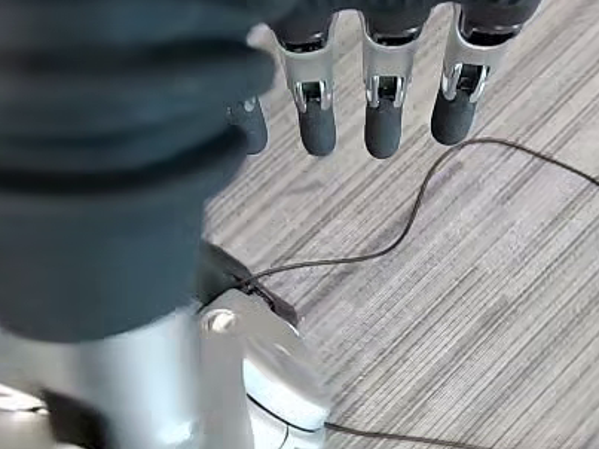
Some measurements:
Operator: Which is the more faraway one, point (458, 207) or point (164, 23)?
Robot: Point (458, 207)
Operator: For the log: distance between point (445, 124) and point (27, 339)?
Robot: 14.5 cm
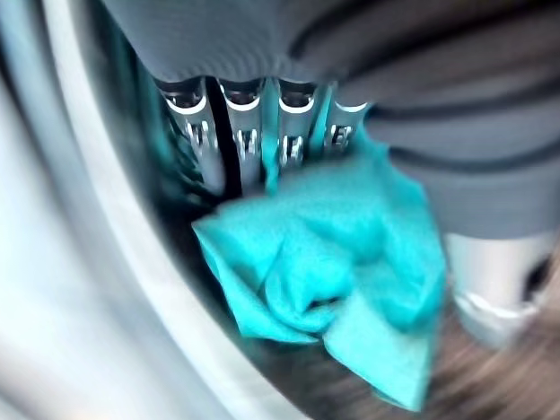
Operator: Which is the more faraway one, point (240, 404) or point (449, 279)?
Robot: Point (240, 404)
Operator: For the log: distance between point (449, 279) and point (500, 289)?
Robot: 1.7 cm
